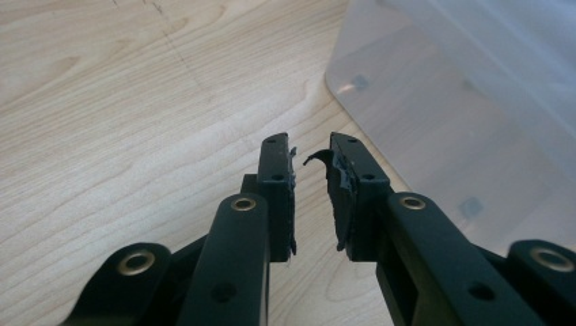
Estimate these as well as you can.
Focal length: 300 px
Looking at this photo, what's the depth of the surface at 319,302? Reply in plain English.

That's 16.3 cm.

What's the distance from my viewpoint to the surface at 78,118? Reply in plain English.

18.7 cm or so.

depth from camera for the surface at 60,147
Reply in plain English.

17.9 cm or so.

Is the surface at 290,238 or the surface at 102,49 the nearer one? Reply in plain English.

The nearer one is the surface at 290,238.

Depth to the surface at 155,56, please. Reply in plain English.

Around 21.4 cm.

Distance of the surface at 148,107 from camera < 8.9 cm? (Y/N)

N

